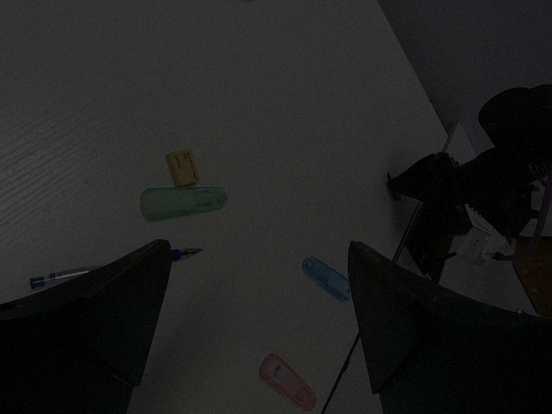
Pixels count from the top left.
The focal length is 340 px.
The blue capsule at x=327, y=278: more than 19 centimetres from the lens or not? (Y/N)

Y

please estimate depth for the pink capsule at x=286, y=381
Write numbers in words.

thirty-five centimetres

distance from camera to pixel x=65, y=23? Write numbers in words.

twenty-eight centimetres

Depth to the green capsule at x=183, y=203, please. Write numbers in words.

thirty-one centimetres

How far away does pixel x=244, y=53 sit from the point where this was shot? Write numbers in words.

forty centimetres

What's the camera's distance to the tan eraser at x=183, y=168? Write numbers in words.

thirty-two centimetres

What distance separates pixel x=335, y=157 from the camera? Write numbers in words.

forty-seven centimetres

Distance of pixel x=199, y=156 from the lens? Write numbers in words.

thirty-four centimetres

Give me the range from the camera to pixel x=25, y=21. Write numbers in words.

twenty-six centimetres

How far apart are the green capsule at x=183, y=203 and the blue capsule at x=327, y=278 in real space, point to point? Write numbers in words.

twenty centimetres

